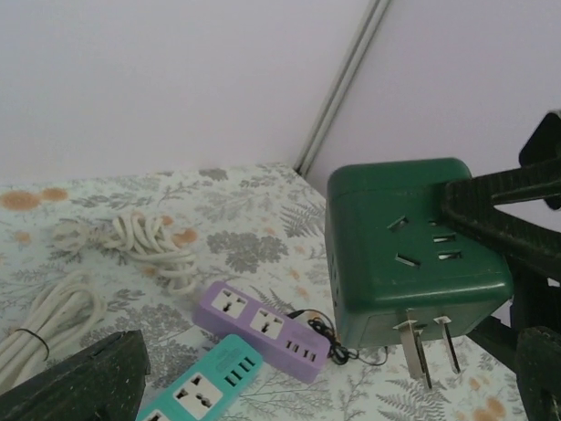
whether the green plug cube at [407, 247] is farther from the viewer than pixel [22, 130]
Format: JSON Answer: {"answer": false}
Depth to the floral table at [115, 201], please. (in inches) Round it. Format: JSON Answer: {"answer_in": 23}
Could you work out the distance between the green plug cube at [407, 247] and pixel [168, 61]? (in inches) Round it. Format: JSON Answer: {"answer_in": 20}
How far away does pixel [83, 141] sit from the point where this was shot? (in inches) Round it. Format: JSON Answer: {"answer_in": 22}
